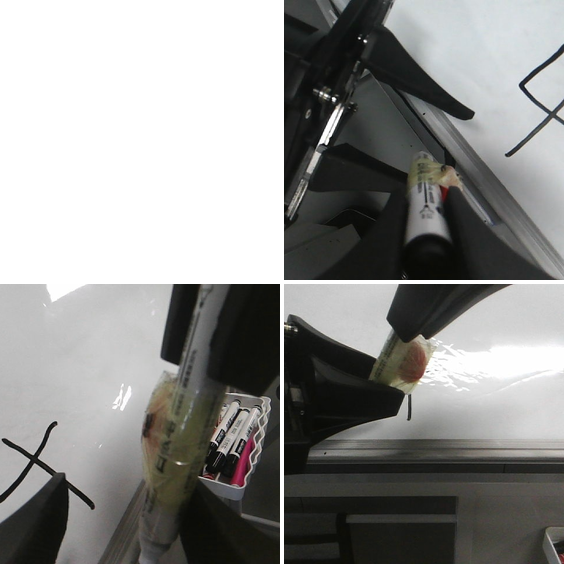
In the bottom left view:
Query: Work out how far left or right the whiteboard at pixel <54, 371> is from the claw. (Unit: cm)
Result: It comes to 4.7 cm to the left.
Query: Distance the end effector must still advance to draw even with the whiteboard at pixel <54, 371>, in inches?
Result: Around 4.1 in forward.
